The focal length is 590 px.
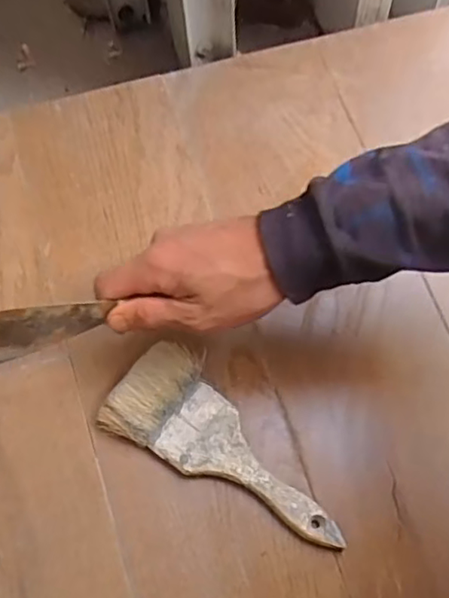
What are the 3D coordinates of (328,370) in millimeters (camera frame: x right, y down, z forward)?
(82, 62, 484)

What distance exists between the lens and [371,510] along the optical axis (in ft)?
1.422

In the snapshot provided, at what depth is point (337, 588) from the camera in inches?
15.86

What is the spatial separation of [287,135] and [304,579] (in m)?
0.392

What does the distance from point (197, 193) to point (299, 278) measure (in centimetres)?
20.6

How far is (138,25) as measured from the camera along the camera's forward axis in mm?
716

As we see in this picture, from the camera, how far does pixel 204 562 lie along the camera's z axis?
0.402 metres

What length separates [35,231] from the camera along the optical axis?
0.516 m

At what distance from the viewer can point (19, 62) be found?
27.94 inches

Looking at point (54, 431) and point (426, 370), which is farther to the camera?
point (426, 370)

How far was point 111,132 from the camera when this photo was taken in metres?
0.568

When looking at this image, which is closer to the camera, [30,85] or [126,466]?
[126,466]

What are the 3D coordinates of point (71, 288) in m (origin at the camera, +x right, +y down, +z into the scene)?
(-0.131, -0.006, 0.496)

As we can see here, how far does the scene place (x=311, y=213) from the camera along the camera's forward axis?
356mm

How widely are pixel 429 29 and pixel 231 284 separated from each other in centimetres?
41.3

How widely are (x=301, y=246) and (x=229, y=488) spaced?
189 millimetres

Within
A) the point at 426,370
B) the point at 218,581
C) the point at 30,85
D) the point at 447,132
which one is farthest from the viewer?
the point at 30,85

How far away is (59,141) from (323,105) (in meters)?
0.246

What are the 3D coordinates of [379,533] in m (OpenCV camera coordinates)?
(0.115, 0.176, 0.426)

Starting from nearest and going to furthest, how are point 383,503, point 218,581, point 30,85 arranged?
1. point 218,581
2. point 383,503
3. point 30,85

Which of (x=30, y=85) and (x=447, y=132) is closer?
(x=447, y=132)

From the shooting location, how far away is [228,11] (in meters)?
0.584

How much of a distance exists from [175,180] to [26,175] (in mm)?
134
